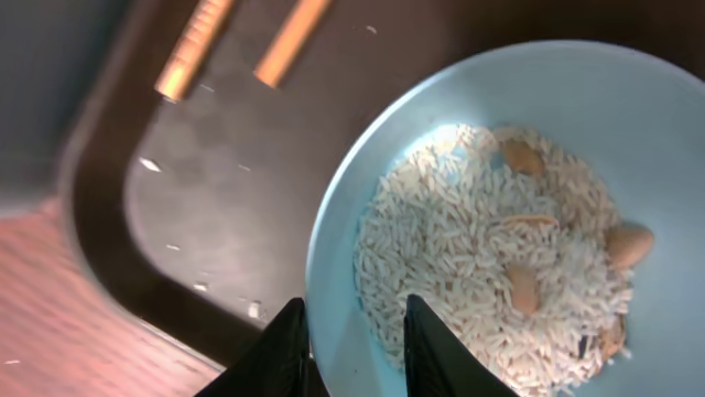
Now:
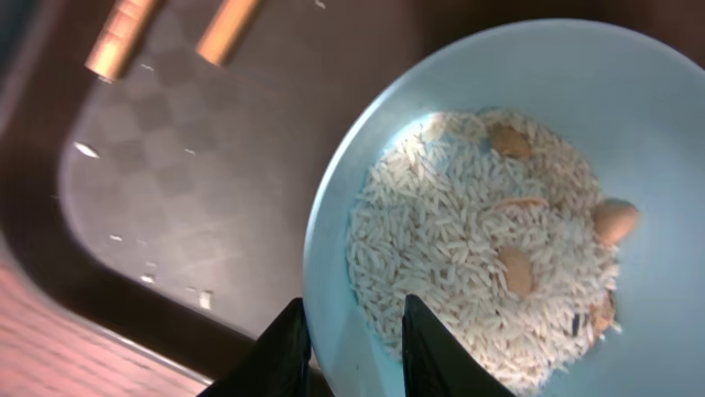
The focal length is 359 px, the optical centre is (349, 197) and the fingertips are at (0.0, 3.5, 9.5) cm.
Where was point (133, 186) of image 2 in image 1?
[191, 199]
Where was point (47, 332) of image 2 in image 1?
[109, 332]
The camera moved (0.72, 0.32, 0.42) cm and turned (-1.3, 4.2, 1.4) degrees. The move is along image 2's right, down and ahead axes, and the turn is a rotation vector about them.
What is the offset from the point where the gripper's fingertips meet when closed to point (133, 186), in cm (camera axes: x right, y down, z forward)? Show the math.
Same point in image 1: (191, 199)
Lens distortion: small
Without the rotation = (191, 199) rotated by (1.3, -4.2, -1.4) degrees = (158, 195)
Disparity in x = 158 - 133 = 25 px
Pixels from centre = 158 - 349 = -191 px
Depth = (focal length · move right - pixels from centre · move ahead) / disparity = (359 · 0.72 - (-191) · 0.42) / 25 = (258.48 - (-80.22)) / 25 = 338.7 / 25 = 13.5 cm
Right of the camera = (x - centre x) · depth / focal length = (133 - 349) · 13.5 / 359 = -8.1 cm
Down from the camera = (y - centre y) · depth / focal length = (186 - 197) · 13.5 / 359 = -0.4 cm
From the fingertips = (right, down, depth) - fingertips = (-8.1, -0.4, 13.5) - (0.0, 3.5, 9.5) = (-8.1, -3.9, 4.0) cm
Is that point where the fingertips would close? no
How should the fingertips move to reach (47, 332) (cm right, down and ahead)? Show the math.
Same point in image 1: (109, 332)
Lens distortion: small
Without the rotation = (109, 332) rotated by (1.3, -4.2, -1.4) degrees = (75, 336)
Disparity in x = 75 - 47 = 28 px
Pixels from centre = 75 - 349 = -274 px
Depth = (focal length · move right - pixels from centre · move ahead) / disparity = (359 · 0.72 - (-274) · 0.42) / 28 = (258.48 - (-115.08)) / 28 = 373.56 / 28 = 13.3 cm
Right of the camera = (x - centre x) · depth / focal length = (47 - 349) · 13.3 / 359 = -11.2 cm
Down from the camera = (y - centre y) · depth / focal length = (332 - 197) · 13.3 / 359 = 5.0 cm
From the fingertips = (right, down, depth) - fingertips = (-11.2, 5.0, 13.3) - (0.0, 3.5, 9.5) = (-11.2, 1.5, 3.8) cm
Is that point where the fingertips would close? no
